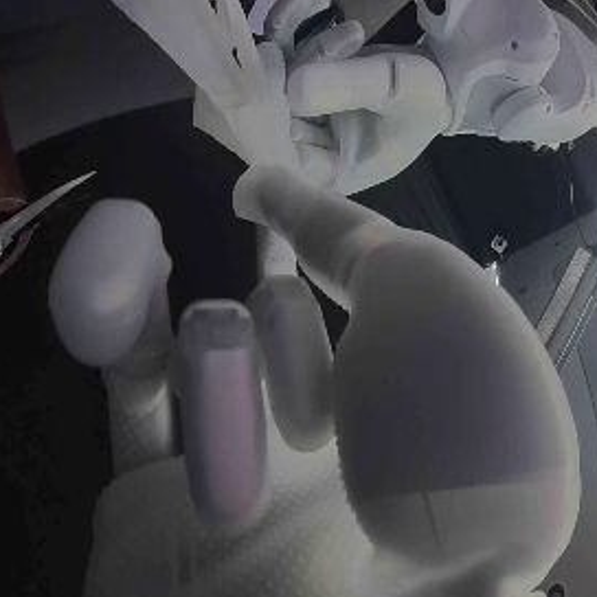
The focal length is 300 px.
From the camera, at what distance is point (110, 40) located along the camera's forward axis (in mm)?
199

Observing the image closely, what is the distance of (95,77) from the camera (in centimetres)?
22.1

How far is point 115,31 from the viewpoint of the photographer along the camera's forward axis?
195 mm

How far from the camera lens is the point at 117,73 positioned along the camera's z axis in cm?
23.9

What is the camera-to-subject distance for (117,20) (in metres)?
0.187
